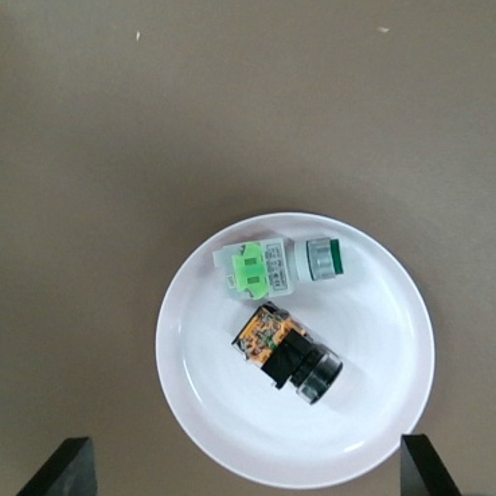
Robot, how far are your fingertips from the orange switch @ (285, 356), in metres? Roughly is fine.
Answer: 0.17 meters.
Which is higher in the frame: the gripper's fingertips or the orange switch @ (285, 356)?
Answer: The orange switch @ (285, 356).
